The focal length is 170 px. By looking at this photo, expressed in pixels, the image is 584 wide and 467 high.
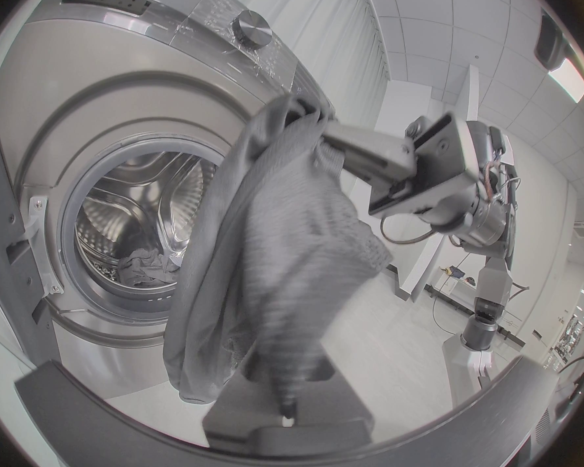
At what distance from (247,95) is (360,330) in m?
1.181

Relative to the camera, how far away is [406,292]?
1576 millimetres

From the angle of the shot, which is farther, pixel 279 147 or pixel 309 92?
pixel 309 92

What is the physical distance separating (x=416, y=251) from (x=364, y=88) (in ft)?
6.324

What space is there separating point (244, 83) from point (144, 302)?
1.380 ft

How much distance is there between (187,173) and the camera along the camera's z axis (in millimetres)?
445

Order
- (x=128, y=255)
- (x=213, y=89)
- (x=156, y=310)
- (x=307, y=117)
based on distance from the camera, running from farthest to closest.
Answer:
(x=128, y=255), (x=156, y=310), (x=213, y=89), (x=307, y=117)

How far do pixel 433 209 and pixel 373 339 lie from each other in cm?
108.0

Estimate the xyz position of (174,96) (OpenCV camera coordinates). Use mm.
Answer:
(-136, -160, 135)

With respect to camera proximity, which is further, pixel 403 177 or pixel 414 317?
pixel 414 317

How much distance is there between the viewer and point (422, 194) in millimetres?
100

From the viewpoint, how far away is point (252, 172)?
8.6cm

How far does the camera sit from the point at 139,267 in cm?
32.6

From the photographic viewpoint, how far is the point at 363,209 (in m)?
2.381

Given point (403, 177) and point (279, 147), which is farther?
point (403, 177)

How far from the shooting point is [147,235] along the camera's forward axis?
0.421 meters

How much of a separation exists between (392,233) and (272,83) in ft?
8.630

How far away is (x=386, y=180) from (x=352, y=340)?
979mm

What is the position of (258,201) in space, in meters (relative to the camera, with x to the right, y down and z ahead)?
(-0.017, -0.017, 0.086)

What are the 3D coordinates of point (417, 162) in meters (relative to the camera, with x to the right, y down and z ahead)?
(0.095, -0.052, 0.104)

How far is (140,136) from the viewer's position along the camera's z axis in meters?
0.130

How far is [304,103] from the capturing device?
80 mm

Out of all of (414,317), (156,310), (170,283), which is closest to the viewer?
(156,310)
